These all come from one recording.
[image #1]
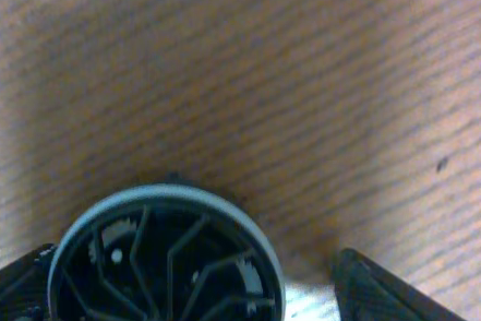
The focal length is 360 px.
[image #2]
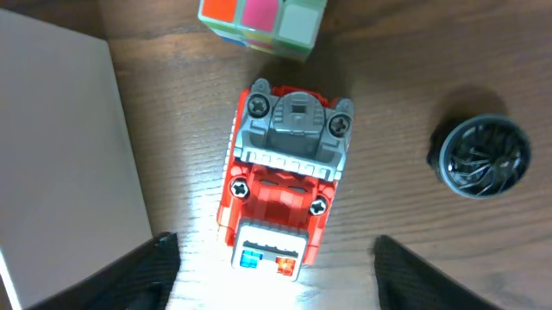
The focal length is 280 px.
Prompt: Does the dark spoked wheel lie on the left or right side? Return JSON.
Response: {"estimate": "right"}

